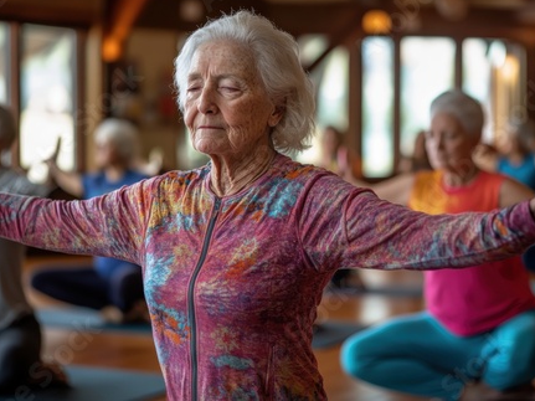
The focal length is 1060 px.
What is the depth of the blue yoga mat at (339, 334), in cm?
556.8
